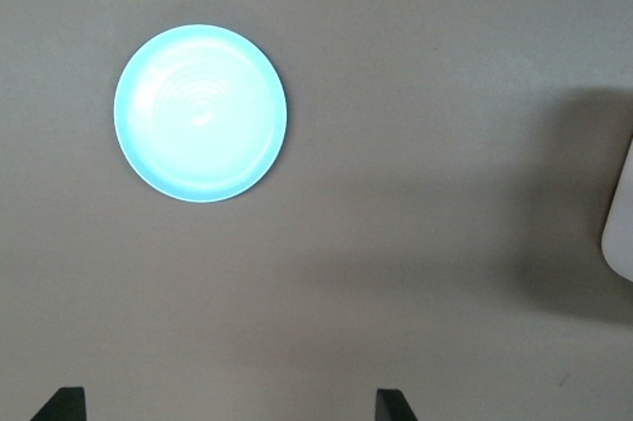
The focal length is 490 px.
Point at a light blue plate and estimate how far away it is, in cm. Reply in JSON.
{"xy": [199, 102], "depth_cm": 53.8}
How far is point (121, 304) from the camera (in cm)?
60.0
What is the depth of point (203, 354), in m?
0.607
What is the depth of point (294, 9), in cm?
51.9
